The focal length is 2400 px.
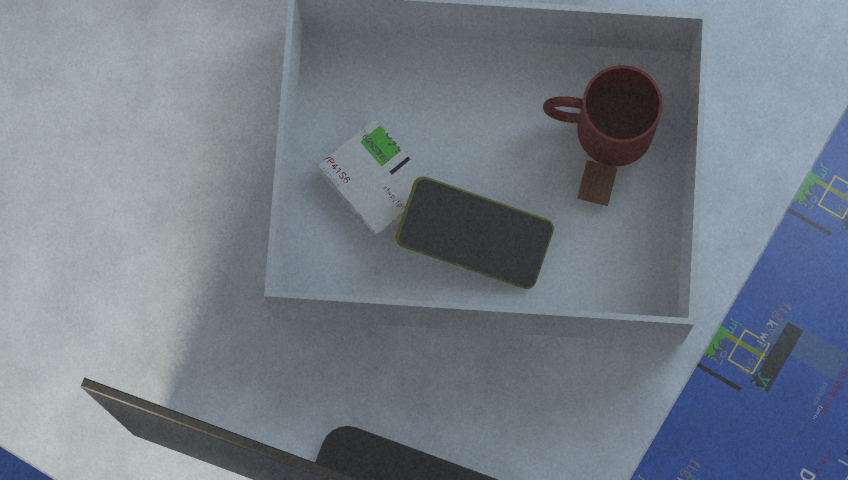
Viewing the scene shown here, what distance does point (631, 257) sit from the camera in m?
2.353

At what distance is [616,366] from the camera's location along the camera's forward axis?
2335 mm

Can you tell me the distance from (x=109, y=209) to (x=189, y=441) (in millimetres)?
421

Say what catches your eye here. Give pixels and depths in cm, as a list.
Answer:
- mug (613, 114): 237.8 cm
- phone (474, 232): 232.2 cm

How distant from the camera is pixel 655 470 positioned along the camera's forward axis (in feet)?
10.151

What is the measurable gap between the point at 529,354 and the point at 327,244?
8.89 inches

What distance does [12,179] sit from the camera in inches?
93.63

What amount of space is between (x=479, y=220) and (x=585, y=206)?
11.4 centimetres

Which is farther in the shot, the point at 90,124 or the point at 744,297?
the point at 744,297

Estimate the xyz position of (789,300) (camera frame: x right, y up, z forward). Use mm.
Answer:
(478, -79, 3136)

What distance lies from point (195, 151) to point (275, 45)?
0.134 m

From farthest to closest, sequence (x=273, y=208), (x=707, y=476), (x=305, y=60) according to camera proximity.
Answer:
(x=707, y=476)
(x=305, y=60)
(x=273, y=208)

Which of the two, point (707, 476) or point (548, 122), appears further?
point (707, 476)

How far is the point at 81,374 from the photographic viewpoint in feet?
7.674

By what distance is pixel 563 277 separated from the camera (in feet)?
7.709

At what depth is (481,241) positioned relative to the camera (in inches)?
91.50

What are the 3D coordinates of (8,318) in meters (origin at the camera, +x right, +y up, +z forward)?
(-0.407, -0.077, 2.351)

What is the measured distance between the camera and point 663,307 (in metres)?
2.343
